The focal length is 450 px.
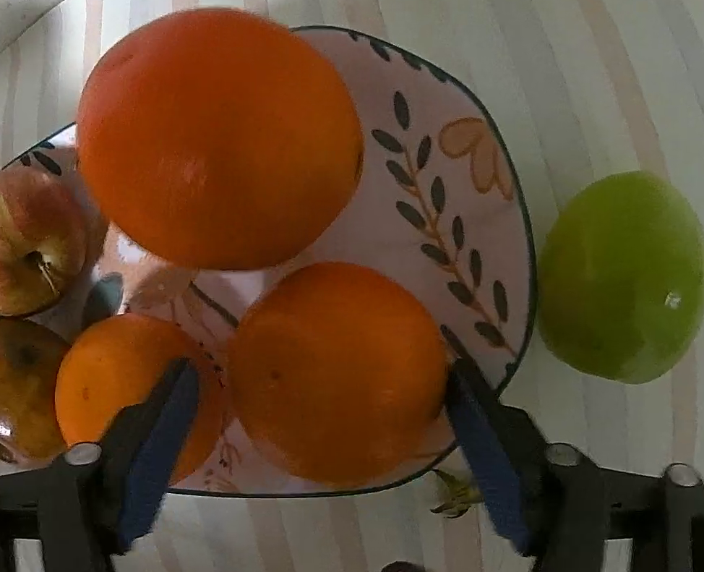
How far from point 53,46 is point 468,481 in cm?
30.9

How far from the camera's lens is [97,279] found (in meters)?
0.180

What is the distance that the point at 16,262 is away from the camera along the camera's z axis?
0.442 feet

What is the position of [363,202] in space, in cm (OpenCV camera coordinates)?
(0.4, -2.8, 14.9)

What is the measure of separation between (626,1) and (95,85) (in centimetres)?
19.1

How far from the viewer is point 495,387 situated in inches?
4.84

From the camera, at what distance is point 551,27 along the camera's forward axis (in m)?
0.139

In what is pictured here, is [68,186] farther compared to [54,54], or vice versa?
[54,54]

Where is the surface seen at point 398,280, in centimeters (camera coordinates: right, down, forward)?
(1.5, -0.2, 14.8)

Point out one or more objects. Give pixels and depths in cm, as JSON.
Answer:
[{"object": "small orange", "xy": [115, 380], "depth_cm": 12.0}, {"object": "leaf-patterned plate", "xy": [476, 192], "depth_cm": 12.8}, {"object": "darker apple", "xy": [10, 395], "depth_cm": 12.9}, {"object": "bright orange", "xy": [339, 373], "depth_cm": 10.1}, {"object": "green apple", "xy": [624, 275], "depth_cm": 10.0}, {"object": "large orange", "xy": [216, 142], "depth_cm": 8.4}]

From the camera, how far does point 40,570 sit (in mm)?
222

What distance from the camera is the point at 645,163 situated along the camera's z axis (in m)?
0.134

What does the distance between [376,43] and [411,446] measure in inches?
4.60

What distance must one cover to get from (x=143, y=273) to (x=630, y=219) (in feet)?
0.574

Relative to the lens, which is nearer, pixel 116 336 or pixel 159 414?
pixel 159 414

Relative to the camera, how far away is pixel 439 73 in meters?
0.122

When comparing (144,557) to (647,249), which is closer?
(647,249)

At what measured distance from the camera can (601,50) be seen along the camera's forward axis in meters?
0.135
